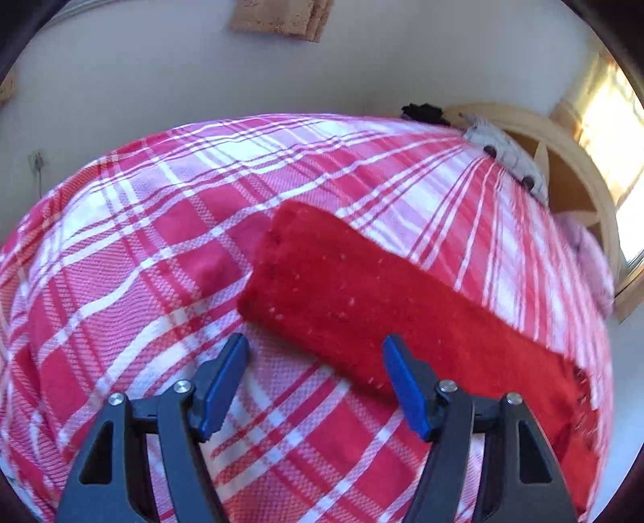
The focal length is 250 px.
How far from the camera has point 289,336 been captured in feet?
0.39

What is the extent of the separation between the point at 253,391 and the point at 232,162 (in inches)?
7.28

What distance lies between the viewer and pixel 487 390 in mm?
144

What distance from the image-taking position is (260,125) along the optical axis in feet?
0.87

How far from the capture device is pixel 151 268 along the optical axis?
11.5cm

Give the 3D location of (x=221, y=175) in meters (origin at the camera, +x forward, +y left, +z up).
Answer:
(0.181, 0.076, 0.082)

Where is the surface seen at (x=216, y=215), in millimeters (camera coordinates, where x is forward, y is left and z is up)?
(156, 67, 41)

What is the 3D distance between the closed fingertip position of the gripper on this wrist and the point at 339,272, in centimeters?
4.0

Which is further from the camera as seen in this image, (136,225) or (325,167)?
(325,167)

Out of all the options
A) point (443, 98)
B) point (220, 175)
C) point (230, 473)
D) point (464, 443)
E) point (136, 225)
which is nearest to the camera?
point (464, 443)

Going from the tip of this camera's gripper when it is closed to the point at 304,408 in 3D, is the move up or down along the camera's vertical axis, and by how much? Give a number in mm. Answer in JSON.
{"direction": "down", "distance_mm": 32}

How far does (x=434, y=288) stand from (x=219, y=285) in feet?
0.49

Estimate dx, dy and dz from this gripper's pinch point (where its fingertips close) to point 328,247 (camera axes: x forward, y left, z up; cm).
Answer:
(1.3, -0.8, 5.1)

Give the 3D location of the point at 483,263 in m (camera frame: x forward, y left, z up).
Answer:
(0.252, -0.208, 0.014)

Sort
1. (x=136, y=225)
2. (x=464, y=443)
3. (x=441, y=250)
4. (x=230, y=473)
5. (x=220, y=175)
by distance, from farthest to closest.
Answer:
(x=441, y=250), (x=220, y=175), (x=136, y=225), (x=230, y=473), (x=464, y=443)

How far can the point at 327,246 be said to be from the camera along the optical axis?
5.65 inches

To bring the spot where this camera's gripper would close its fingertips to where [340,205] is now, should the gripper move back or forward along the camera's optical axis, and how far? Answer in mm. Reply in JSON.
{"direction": "forward", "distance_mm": 73}

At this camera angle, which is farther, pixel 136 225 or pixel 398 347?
pixel 136 225

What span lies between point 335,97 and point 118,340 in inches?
61.41

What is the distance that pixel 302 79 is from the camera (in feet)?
3.08

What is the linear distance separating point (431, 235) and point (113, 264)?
269mm

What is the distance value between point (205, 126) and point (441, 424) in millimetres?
337

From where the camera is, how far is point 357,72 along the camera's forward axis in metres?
1.10

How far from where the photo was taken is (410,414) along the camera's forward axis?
7.6 centimetres

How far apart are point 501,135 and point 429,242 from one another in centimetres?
120.2

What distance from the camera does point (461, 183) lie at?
37.4 cm

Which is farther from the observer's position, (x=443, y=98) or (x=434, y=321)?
(x=443, y=98)
